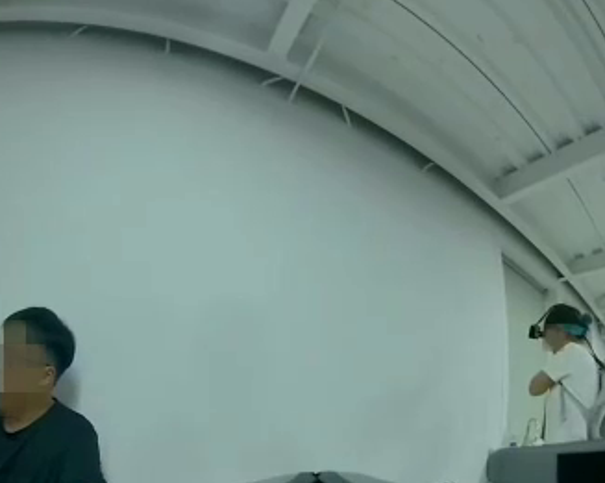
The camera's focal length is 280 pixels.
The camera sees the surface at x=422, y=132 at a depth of 182 centimetres.
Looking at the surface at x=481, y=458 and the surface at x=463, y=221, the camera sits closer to the surface at x=481, y=458.
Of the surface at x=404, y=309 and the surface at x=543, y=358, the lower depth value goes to the surface at x=404, y=309.
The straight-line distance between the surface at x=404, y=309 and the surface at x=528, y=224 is 192 centimetres.
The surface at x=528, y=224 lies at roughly 226 centimetres from the camera.
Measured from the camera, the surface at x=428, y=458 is 101 centimetres away.
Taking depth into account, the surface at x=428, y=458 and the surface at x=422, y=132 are 194 centimetres apart.
